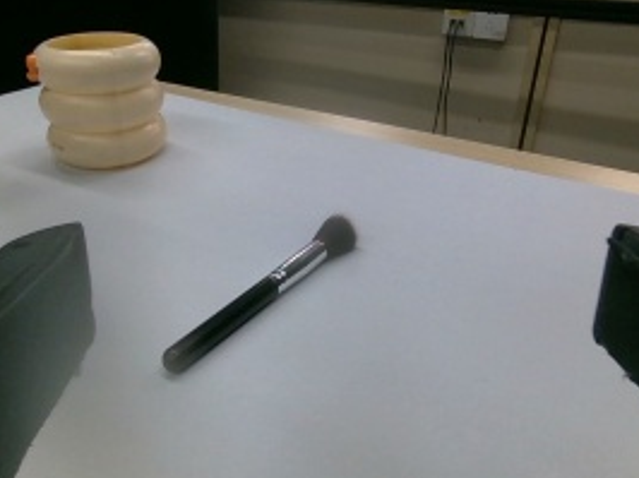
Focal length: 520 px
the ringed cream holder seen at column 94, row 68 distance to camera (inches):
15.6
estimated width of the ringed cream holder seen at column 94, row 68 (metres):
0.097
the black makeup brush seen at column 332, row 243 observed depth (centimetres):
32.1
